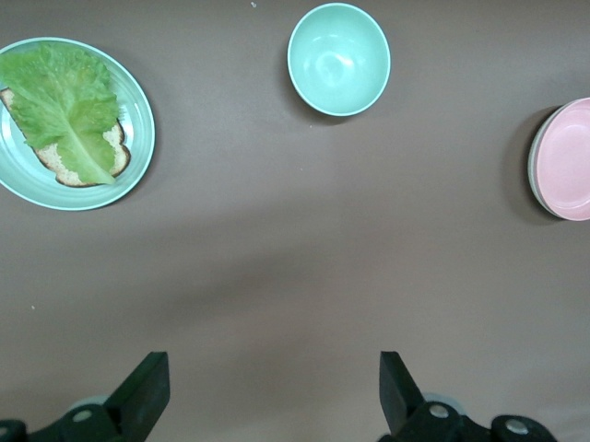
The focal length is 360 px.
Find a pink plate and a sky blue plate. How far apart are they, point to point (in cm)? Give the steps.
Pink plate: at (560, 154), depth: about 58.6 cm
Sky blue plate: at (338, 59), depth: about 48.9 cm
Gap in the image plane: about 39.4 cm
Depth gap = 58.6 - 48.9 = 9.7 cm
Straight-line distance = sqrt(gap in the image plane^2 + depth gap^2) = sqrt(39.4^2 + 9.7^2) = 40.6 cm
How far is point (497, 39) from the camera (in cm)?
53.9
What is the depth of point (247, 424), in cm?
56.4
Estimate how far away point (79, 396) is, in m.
0.50
